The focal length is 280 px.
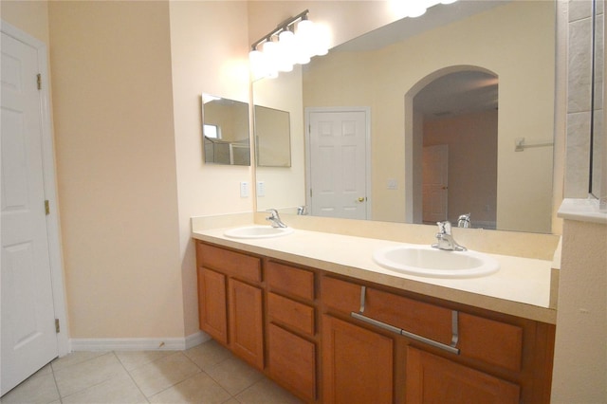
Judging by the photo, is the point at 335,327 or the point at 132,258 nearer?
the point at 335,327

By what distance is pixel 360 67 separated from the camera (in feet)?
5.40

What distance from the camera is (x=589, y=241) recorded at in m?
0.58

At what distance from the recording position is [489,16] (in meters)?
1.19

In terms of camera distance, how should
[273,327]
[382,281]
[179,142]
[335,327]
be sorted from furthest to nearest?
[179,142], [273,327], [335,327], [382,281]

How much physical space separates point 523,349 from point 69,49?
106 inches

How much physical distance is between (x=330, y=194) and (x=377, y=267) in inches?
33.6

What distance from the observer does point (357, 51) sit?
164 centimetres

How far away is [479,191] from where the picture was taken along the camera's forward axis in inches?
50.6

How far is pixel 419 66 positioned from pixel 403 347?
1297mm

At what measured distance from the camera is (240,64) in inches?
86.1

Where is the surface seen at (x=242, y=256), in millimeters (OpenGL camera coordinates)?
(-335, -299, -1545)

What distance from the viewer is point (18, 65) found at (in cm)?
163

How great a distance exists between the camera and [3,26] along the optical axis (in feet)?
5.01

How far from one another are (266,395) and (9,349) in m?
1.44

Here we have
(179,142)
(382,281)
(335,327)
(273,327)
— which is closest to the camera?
(382,281)

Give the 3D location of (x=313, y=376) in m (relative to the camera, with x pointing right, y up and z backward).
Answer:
(0.04, -0.76, -1.23)

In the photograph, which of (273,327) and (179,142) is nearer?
(273,327)

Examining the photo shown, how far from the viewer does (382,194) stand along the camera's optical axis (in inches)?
62.2

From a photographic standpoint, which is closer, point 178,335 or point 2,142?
point 2,142

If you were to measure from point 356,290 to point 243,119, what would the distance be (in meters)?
1.63

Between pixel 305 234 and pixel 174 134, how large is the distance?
106 cm

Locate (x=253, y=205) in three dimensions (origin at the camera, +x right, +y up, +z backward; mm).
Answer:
(-403, -27, -2279)
